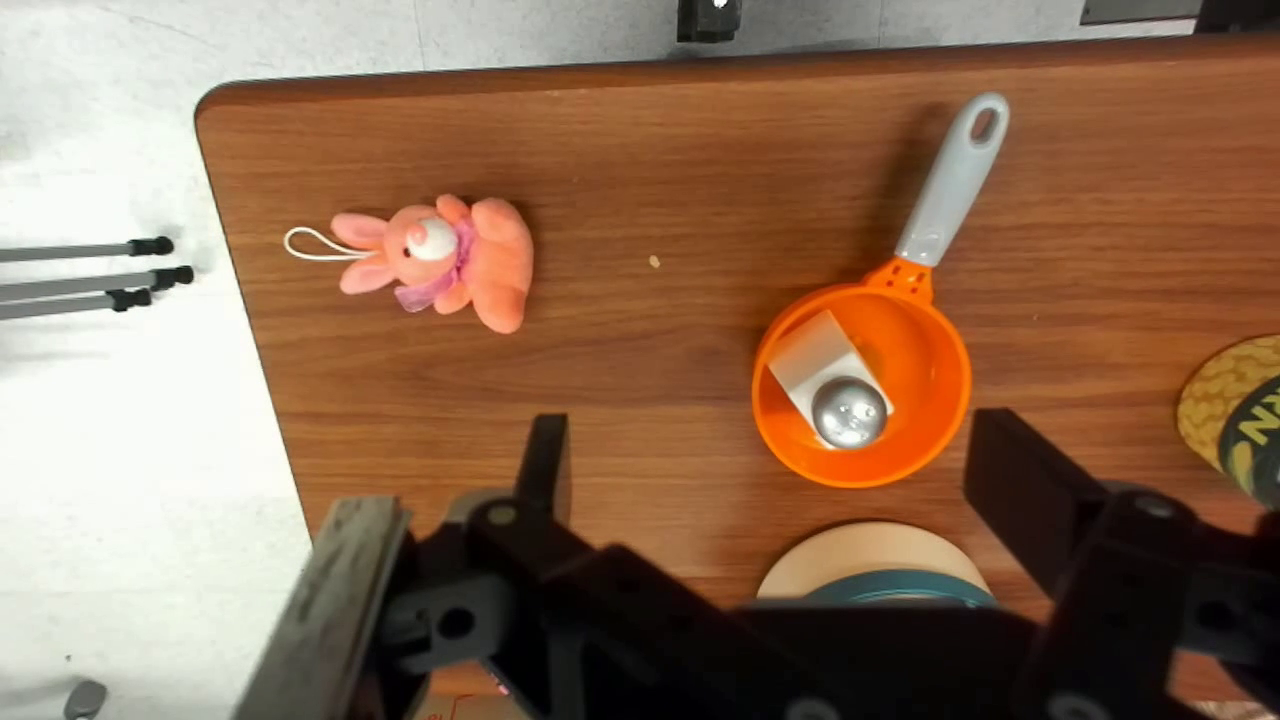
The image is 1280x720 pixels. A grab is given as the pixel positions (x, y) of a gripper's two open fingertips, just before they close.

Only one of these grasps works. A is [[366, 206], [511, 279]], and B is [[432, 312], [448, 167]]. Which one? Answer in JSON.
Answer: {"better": "B", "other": "finger_hits_object"}

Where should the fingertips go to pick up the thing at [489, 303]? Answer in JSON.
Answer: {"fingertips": [[432, 318], [435, 159]]}

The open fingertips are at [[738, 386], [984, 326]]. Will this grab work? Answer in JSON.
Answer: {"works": true}

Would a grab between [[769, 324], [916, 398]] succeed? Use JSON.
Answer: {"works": true}

